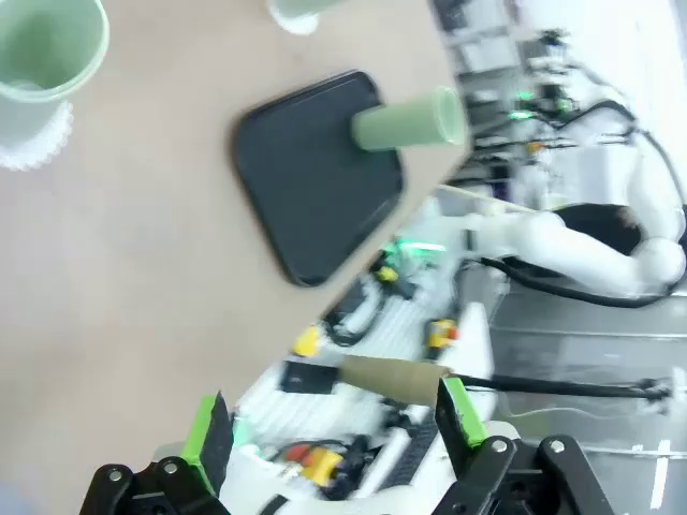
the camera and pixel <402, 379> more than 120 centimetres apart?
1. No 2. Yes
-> 1
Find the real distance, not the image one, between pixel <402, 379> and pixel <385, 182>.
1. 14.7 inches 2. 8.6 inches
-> 1
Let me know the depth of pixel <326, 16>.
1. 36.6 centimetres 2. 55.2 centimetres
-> 2
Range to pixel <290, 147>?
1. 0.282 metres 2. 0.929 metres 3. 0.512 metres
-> 3
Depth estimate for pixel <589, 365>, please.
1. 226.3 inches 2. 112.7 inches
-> 2
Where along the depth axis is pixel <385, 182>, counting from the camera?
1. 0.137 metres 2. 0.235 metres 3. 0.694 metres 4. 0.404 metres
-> 3
